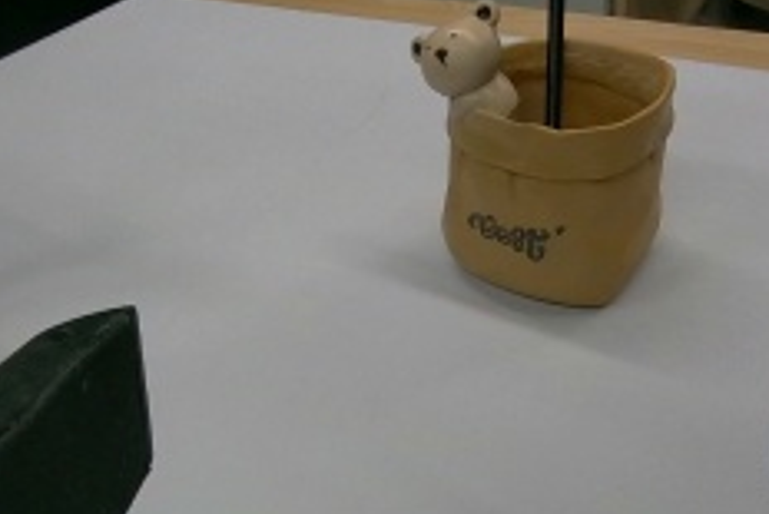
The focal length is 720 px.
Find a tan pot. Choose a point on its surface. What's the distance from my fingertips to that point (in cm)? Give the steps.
Where the fingertips would meet: pixel (452, 333), depth ≈ 11.2 cm
Tan pot: pixel (558, 174), depth ≈ 23.3 cm
Forward = object depth - fingertip depth = 23.3 - 11.2 = 12.1 cm
Right of the fingertips ≈ 4.4 cm
Down from the fingertips ≈ -4.5 cm
Distance = √(forward² + right² + down²) = √(12.1² + 4.4² + (-4.5)²) = 13.6 cm
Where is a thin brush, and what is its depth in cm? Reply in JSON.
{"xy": [555, 4], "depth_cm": 26.8}
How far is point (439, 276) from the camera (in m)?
0.299
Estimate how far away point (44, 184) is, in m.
0.412
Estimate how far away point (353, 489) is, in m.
0.227
